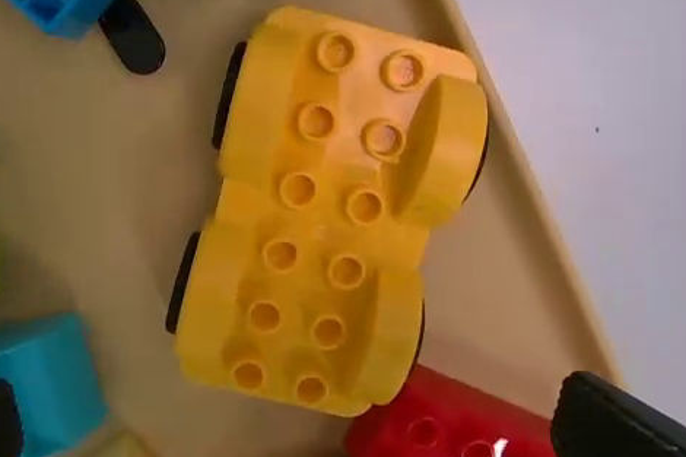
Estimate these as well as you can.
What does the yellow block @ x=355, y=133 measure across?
2.0 inches
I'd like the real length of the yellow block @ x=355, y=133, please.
3.7 inches
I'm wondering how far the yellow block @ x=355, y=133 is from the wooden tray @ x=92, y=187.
3.0 inches
